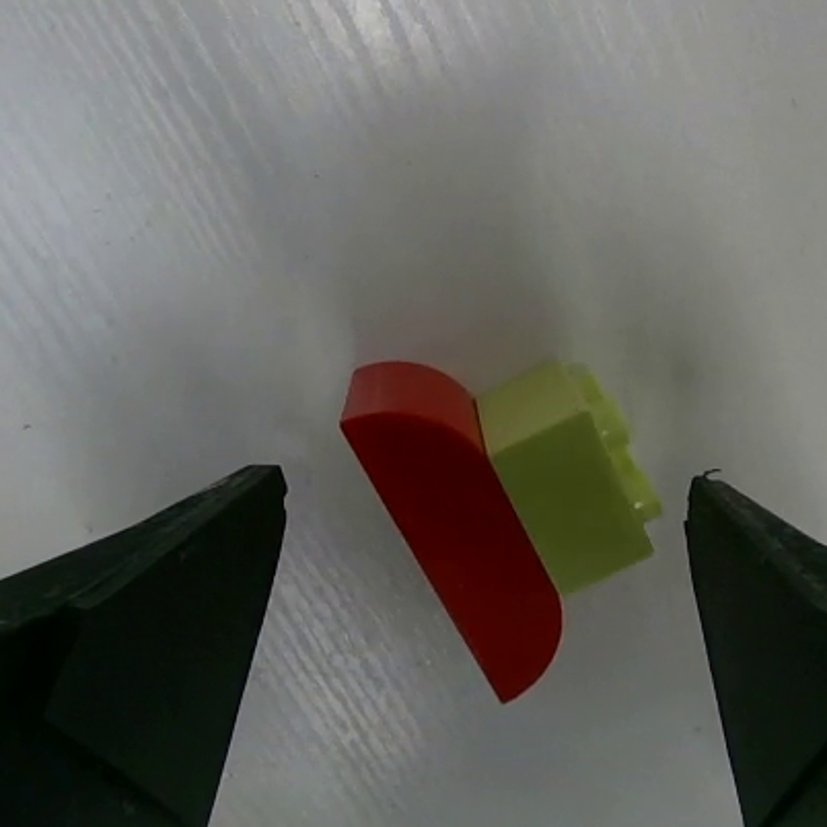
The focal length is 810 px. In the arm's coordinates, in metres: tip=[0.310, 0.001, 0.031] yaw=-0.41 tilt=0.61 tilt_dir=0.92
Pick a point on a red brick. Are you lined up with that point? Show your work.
Red brick: at (455, 521)
Going straight down, the gripper lands at: (479, 492)
Offset right in the image ≈ -0.005 m
Offset up in the image ≈ -0.001 m
Image right, in the arm's axes = (cos(yaw), sin(yaw)) = (cos(-0.41), sin(-0.41)) = (0.917, -0.399)
Image up, in the arm's axes = (-sin(yaw), cos(yaw)) = (0.399, 0.917)
Move = offset right × image right + offset up × image up = -0.005 × (0.917, -0.399) + (-0.001) × (0.399, 0.917) = (-0.005, 0.001) m
New position = tip + move = (0.310, 0.001) + (-0.005, 0.001) = (0.305, 0.002) m
Length of the move = √((-0.005)² + 0.001²) = 0.005 m
Lined up (within 0.02 m)? 0.005 < 0.02, so yes
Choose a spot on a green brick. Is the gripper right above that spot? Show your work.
Green brick: at (568, 476)
Going straight down, the gripper lands at: (479, 492)
Offset right in the image ≈ 0.014 m
Offset up in the image ≈ 0.007 m
Image right, in the arm's axes = (cos(yaw), sin(yaw)) = (cos(-0.41), sin(-0.41)) = (0.917, -0.399)
Image up, in the arm's axes = (-sin(yaw), cos(yaw)) = (0.399, 0.917)
Move = offset right × image right + offset up × image up = 0.014 × (0.917, -0.399) + 0.007 × (0.399, 0.917) = (0.016, 0.001) m
New position = tip + move = (0.310, 0.001) + (0.016, 0.001) = (0.326, 0.002) m
Length of the move = √(0.016² + 0.001²) = 0.016 m
Lined up (within 0.02 m)? 0.016 < 0.02, so yes
